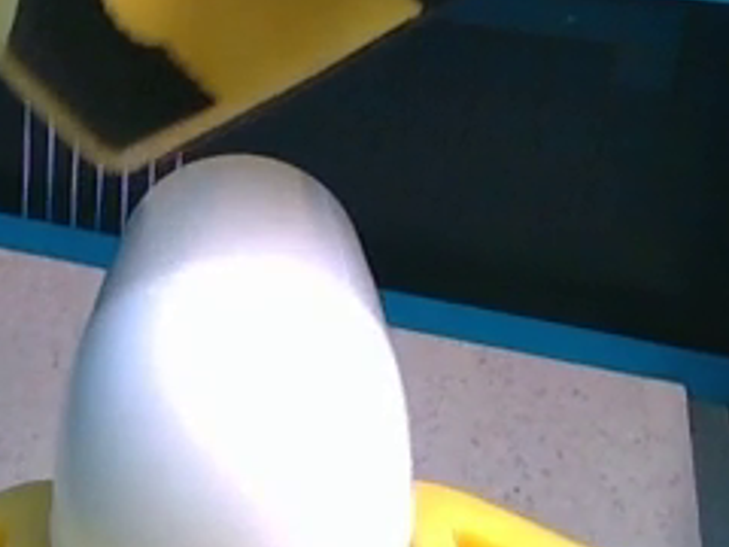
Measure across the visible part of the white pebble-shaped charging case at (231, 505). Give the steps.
Physical size ≈ 2.0 cm
Opposite edges: (53, 505), (411, 505)
Size in the image = 411 - 53 = 358 px
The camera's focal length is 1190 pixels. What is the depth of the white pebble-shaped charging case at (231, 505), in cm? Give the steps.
Distance = focal length × physical size / size in the image = 1190 × 2.0 / 358 = 6.6 cm
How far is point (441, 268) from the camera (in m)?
0.731
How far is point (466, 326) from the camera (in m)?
0.711
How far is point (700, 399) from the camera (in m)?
0.656
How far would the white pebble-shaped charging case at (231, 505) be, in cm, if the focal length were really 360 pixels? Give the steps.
Distance = focal length × physical size / size in the image = 360 × 2.0 / 358 = 2.0 cm
